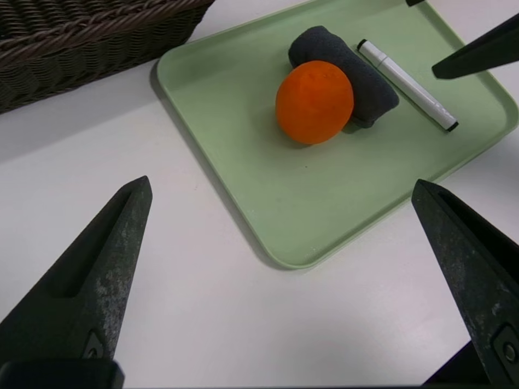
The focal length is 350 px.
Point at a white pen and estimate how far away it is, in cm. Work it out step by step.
Position in the image: (397, 75)
Edge pixels: (360, 42), (455, 127)
Span in the image = sqrt((455 - 360)^2 + (127 - 42)^2) = 127 px
Real span: about 15.0 cm
Depth = focal length * real span / span in the image = 350 * 15.0 / 127 = 41.3 cm
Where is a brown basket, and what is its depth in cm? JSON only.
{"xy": [79, 40], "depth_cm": 26.6}
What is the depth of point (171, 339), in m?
0.29
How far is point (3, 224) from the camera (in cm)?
30.0
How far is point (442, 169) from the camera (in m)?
0.40
